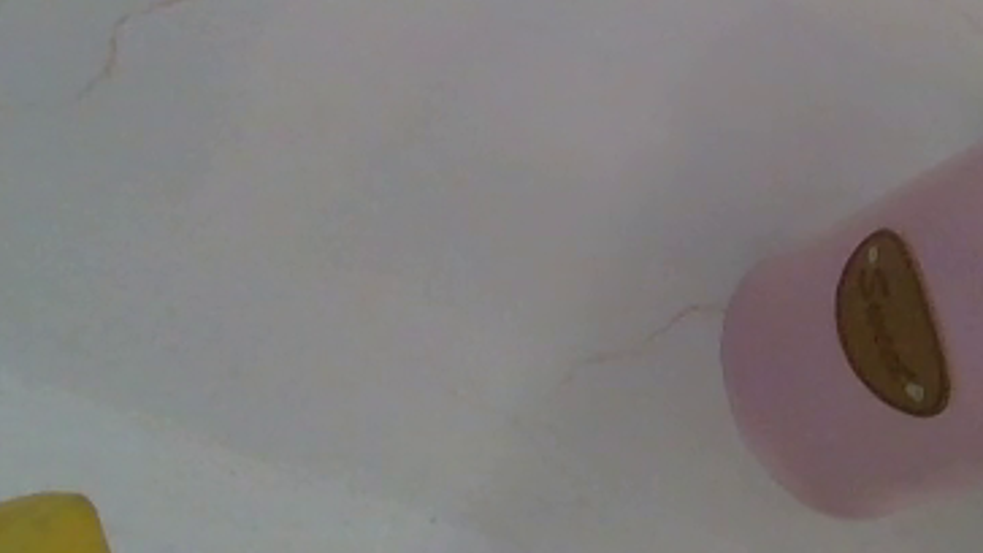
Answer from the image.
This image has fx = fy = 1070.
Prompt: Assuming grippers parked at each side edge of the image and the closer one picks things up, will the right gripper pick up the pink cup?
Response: yes

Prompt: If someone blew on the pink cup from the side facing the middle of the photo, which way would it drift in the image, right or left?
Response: right

